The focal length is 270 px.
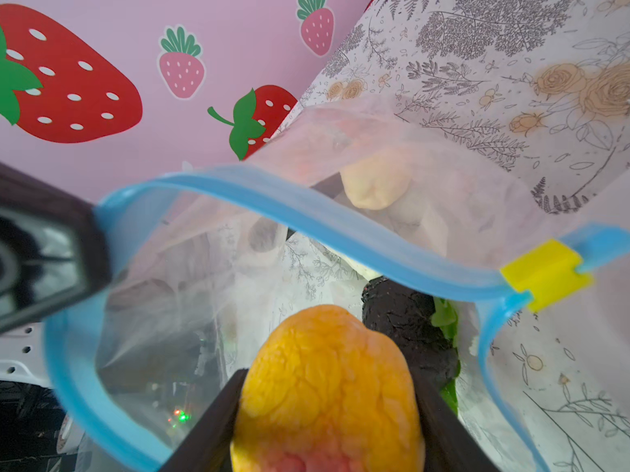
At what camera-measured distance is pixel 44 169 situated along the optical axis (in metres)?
0.478

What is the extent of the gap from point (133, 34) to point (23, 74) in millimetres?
154

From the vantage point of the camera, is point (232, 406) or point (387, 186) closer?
point (232, 406)

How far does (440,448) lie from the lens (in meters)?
0.065

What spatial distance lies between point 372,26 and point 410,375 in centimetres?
47.0

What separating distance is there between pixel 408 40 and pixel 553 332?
0.343 meters

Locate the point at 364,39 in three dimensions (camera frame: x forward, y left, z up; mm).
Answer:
(407, -76, 282)

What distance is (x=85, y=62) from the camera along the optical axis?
0.409 meters

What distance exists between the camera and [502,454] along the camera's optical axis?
16.7 centimetres

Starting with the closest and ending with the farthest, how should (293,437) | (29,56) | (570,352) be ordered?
(293,437) < (570,352) < (29,56)

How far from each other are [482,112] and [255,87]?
40.3 cm

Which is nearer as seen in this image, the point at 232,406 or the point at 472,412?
the point at 232,406

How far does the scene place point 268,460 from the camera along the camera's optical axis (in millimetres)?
68

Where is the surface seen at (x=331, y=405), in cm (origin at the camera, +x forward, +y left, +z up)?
(6.9, -0.4, -4.0)

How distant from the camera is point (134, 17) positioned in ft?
1.302

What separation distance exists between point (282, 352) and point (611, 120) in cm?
26.2

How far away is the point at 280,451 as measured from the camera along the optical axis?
6.7 centimetres

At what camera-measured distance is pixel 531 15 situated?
0.785 ft

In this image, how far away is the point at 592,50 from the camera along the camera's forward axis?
19.8cm

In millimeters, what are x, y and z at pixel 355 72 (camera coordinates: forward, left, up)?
(396, -60, 227)

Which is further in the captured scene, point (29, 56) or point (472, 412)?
point (29, 56)

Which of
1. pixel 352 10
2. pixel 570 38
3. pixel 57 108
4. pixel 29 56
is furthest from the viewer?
pixel 352 10
